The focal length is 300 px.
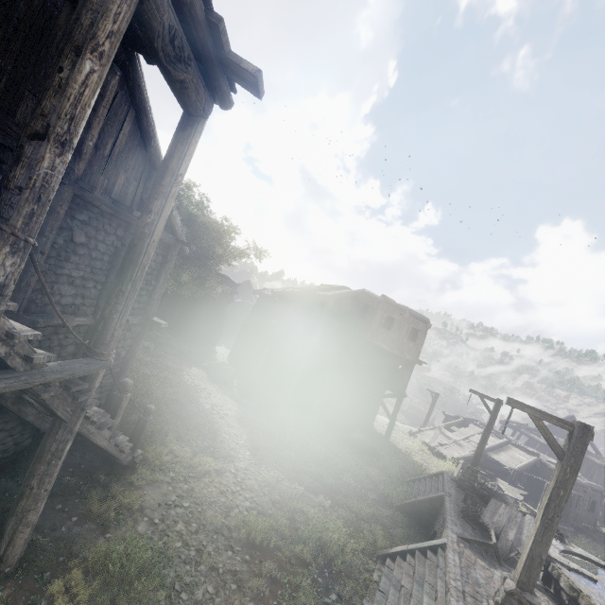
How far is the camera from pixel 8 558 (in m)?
5.01

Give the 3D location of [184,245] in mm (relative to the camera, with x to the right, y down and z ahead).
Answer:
(-4033, -1960, 10367)

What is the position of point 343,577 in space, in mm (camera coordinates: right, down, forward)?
(1118, 7468, 8227)

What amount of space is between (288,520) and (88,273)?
9.19m

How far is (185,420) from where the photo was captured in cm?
1237

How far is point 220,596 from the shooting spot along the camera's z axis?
20.6 feet

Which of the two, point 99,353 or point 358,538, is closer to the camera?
point 99,353

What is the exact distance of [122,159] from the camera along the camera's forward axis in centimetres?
700

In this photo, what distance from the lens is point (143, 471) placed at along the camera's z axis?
28.5 feet

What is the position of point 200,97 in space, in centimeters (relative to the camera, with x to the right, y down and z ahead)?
(-172, -346, 511)

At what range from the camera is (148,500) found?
7895 mm

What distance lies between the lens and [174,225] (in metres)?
9.90

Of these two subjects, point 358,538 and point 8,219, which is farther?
point 358,538

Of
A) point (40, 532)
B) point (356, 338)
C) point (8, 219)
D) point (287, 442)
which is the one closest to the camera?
point (8, 219)

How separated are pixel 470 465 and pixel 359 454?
5915 mm

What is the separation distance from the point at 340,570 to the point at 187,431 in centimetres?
695

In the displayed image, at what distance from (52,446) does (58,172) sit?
15.0ft

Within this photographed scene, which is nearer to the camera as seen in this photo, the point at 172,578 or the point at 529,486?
the point at 172,578

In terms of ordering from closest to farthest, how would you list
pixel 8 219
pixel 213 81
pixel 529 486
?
pixel 8 219 < pixel 213 81 < pixel 529 486

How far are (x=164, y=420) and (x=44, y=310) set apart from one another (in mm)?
6610

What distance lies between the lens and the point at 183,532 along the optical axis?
7.40 metres

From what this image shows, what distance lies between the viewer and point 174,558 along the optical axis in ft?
21.7

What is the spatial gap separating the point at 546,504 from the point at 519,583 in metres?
1.66
